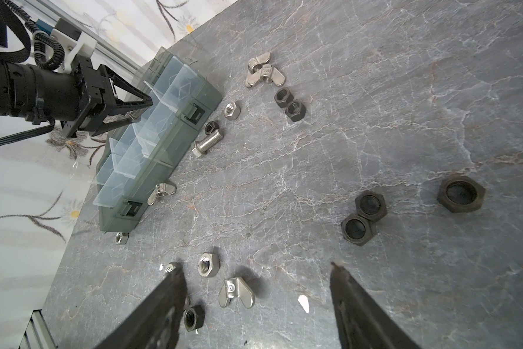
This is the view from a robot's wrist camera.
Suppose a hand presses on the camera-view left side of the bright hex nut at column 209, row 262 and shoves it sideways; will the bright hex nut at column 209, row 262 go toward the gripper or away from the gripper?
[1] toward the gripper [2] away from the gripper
[1]
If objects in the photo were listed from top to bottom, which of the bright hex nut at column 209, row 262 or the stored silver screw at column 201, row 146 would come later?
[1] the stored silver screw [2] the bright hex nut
[2]
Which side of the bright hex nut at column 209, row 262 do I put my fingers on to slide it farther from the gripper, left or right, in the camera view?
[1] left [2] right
[2]
